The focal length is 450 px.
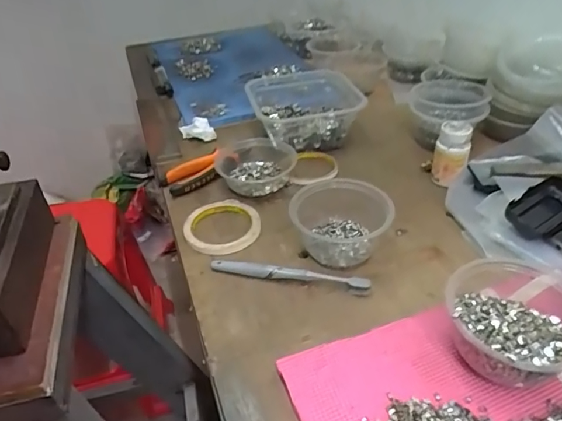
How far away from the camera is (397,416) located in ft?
1.199

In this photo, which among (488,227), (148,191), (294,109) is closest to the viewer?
(488,227)

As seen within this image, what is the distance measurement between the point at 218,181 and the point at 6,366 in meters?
0.336

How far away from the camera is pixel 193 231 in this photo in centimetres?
57.0

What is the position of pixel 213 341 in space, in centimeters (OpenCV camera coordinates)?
(-6.7, 13.0, 44.8)

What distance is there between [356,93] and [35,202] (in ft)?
1.777

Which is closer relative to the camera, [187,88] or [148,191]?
[187,88]

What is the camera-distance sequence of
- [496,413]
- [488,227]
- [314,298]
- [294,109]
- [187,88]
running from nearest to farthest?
[496,413]
[314,298]
[488,227]
[294,109]
[187,88]

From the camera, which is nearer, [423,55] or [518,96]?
[518,96]

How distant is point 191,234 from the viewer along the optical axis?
0.567 meters

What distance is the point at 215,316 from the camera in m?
0.477

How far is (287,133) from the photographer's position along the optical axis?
715 millimetres

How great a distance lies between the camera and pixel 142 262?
4.049 ft

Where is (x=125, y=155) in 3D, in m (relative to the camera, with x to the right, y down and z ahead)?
(-0.556, -0.195, 1.621)

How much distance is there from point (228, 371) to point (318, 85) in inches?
21.43

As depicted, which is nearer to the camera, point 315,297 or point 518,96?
point 315,297

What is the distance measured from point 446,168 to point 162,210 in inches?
47.42

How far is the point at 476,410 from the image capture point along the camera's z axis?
37.0 centimetres

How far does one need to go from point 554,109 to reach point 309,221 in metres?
0.389

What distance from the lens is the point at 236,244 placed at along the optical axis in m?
0.551

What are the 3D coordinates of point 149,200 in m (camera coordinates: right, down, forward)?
(-0.472, -0.035, 1.625)

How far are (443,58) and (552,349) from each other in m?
0.562

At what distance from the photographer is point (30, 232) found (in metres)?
0.577
